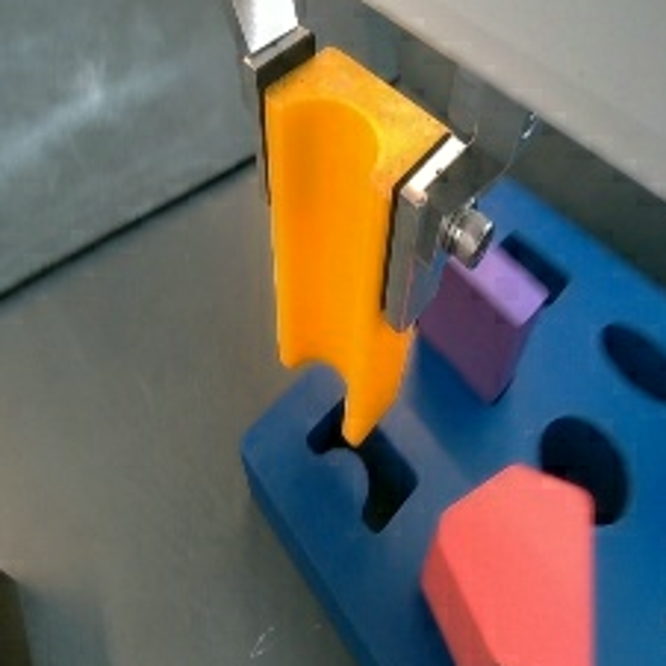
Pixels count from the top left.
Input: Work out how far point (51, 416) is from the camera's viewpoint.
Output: Somewhere near 29.3 cm.
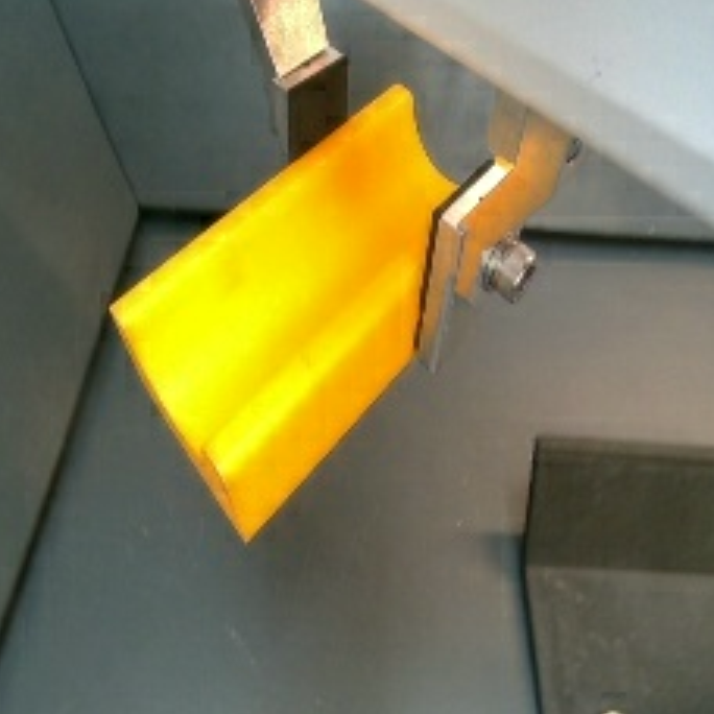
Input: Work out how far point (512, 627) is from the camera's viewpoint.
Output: Somewhere near 19.6 cm.
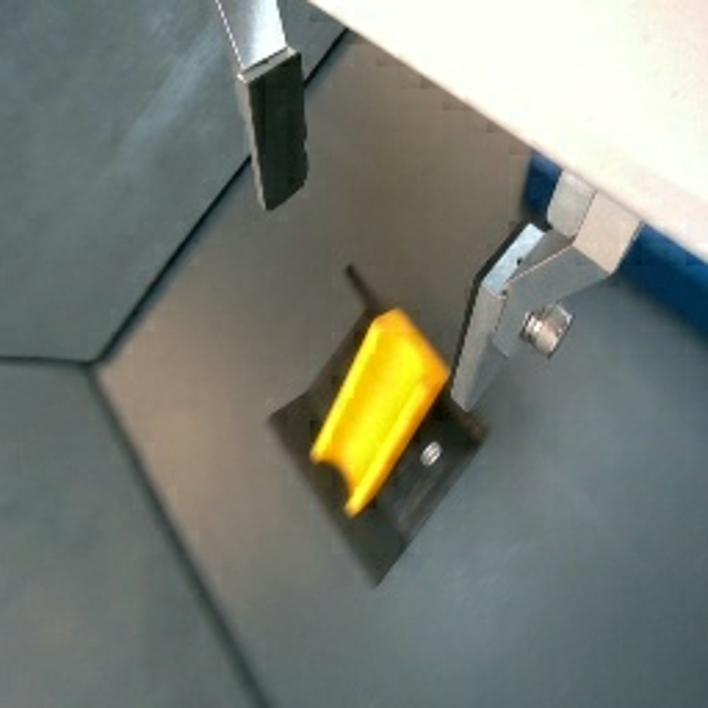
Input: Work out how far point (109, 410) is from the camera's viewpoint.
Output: Somewhere near 40.7 cm.
